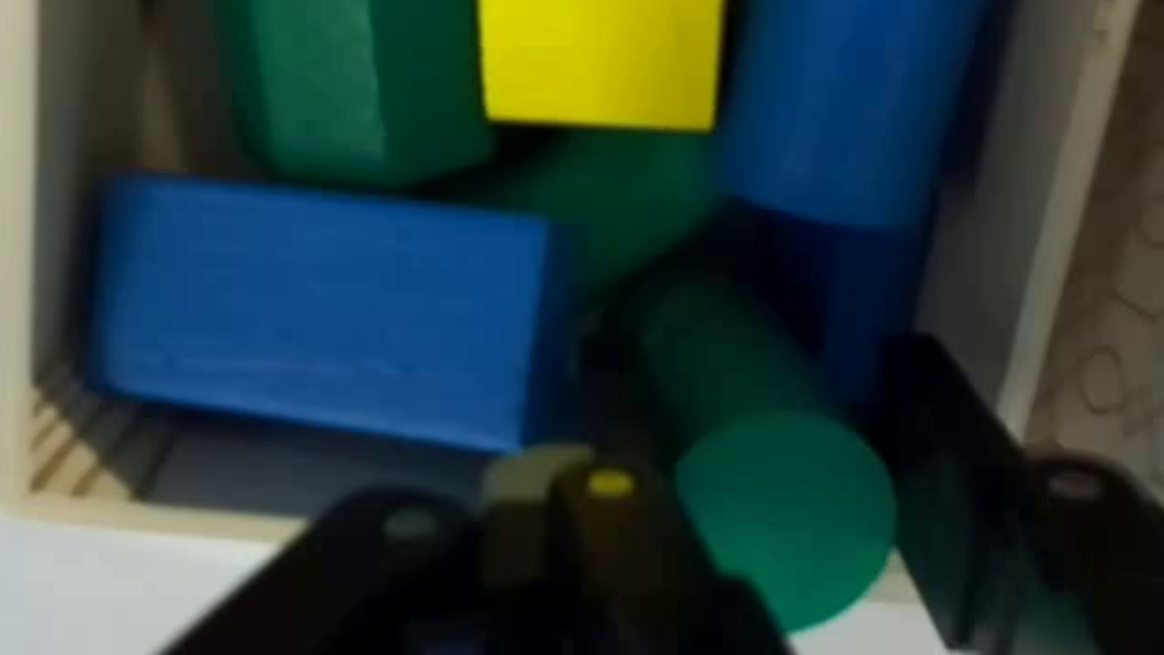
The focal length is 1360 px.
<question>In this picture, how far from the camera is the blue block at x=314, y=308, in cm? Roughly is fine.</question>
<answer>Around 16 cm.</answer>
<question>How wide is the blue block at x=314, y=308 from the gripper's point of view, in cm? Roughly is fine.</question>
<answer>Around 3 cm.</answer>
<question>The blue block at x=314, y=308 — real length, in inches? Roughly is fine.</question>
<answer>Around 2 in.</answer>
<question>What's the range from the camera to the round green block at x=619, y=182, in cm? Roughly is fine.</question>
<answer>Around 18 cm.</answer>
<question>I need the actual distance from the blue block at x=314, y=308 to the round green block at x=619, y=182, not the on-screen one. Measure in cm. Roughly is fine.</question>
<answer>Around 4 cm.</answer>
